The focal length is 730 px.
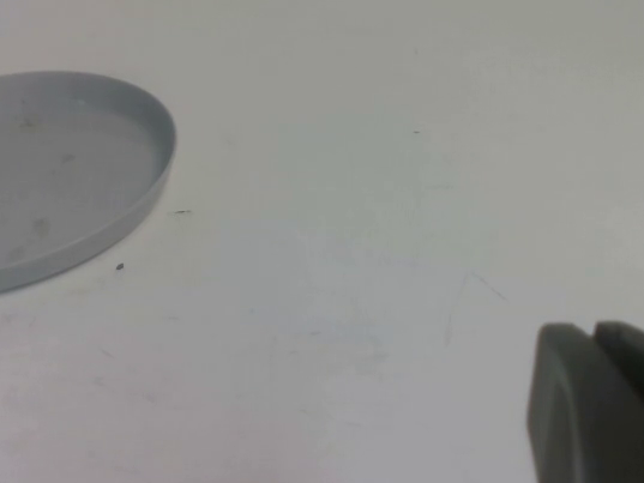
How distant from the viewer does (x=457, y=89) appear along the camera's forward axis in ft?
1.587

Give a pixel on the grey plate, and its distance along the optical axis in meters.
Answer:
[40, 180], 0.405 meters

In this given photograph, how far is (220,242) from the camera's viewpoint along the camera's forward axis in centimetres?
36.6

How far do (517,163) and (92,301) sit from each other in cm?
24.3

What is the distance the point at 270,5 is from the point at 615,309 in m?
0.387

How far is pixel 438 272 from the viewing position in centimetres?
34.7

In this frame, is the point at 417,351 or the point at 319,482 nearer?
the point at 319,482

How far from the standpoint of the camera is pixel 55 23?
0.571 m

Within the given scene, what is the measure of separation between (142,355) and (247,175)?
137 millimetres

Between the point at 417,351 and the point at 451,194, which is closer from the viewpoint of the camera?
the point at 417,351

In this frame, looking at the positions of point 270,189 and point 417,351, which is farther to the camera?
point 270,189

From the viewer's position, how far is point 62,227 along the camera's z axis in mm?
373

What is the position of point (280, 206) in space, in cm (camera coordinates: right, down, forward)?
(-2.2, -1.9, 38.8)

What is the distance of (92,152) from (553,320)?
0.271m

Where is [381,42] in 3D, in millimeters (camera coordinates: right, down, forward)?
(44, -147, 539)

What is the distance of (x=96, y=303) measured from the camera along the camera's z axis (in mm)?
333

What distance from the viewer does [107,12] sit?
586 mm

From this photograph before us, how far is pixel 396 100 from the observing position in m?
0.475
